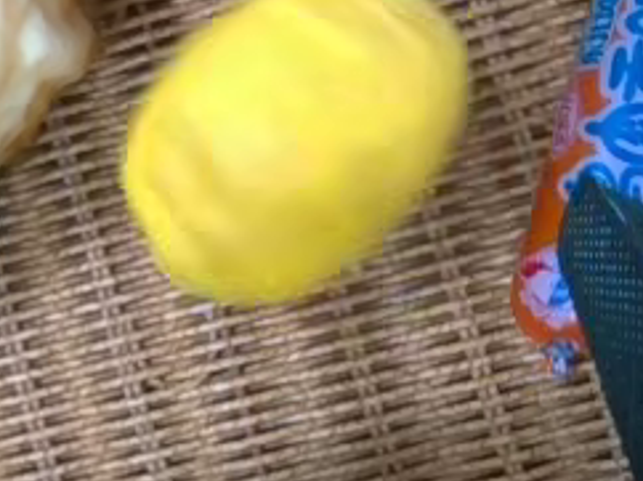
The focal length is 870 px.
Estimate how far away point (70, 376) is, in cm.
22.9
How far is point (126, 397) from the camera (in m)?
0.227
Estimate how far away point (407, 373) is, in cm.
22.0
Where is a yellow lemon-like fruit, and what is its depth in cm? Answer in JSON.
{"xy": [298, 123], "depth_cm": 17.1}
